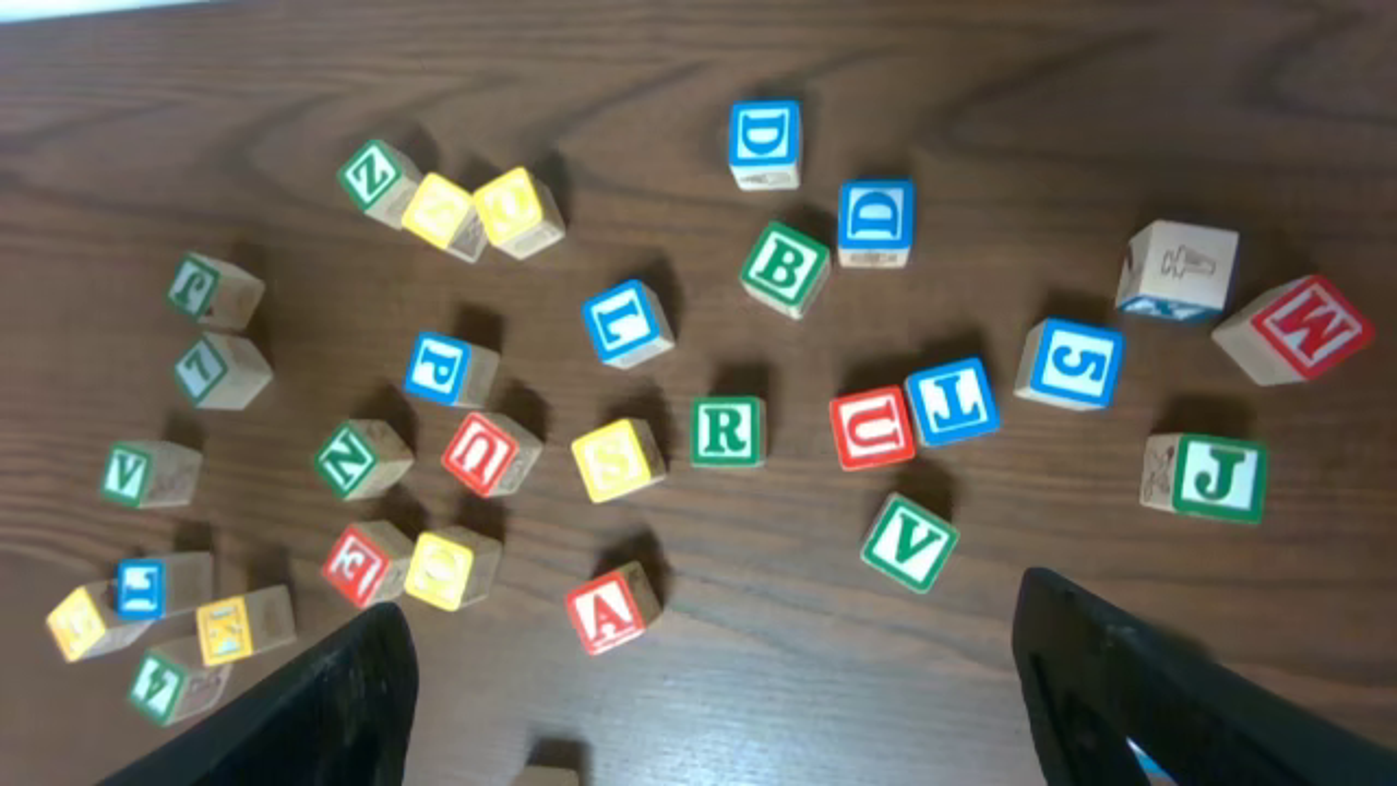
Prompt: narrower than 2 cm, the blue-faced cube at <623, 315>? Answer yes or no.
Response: No

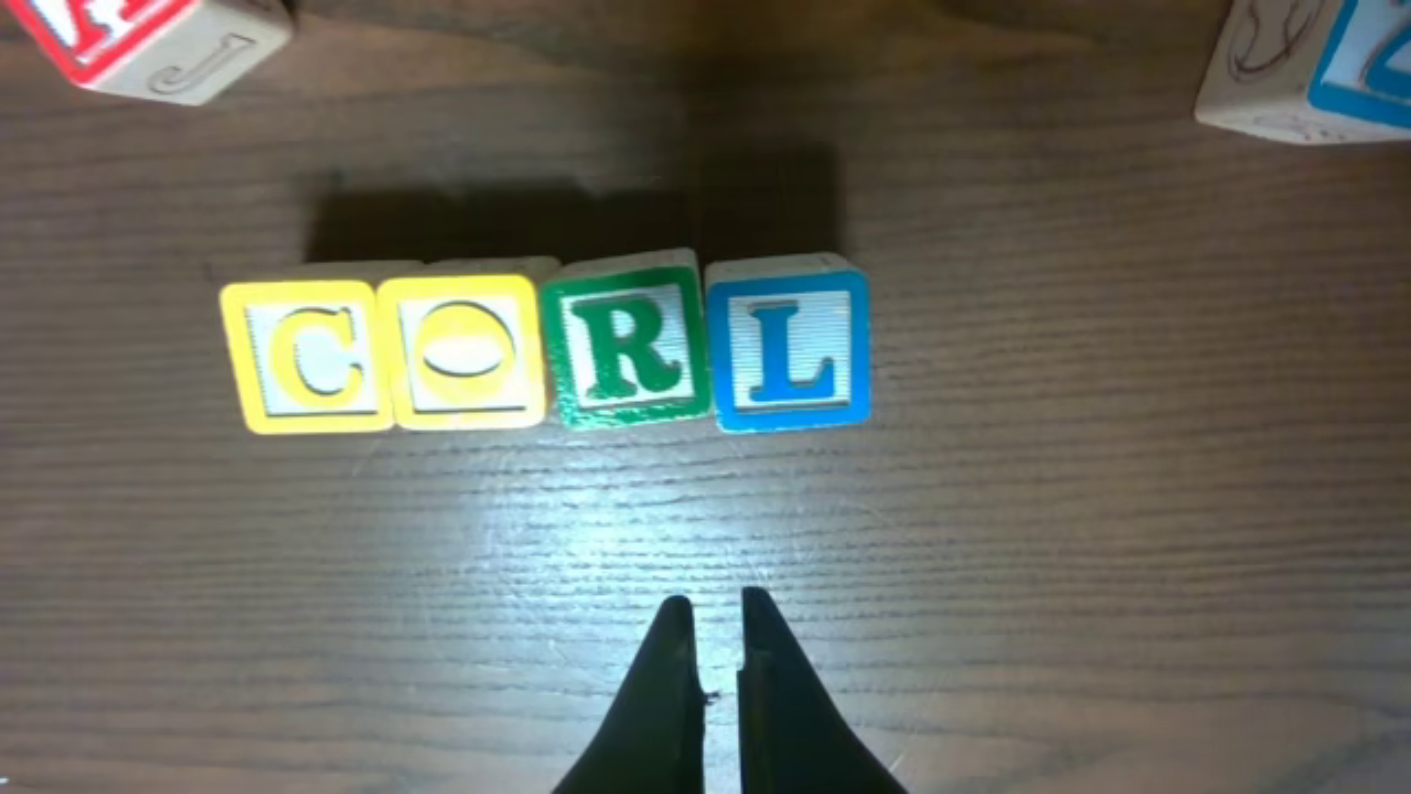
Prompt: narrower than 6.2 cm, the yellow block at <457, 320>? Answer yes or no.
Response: Yes

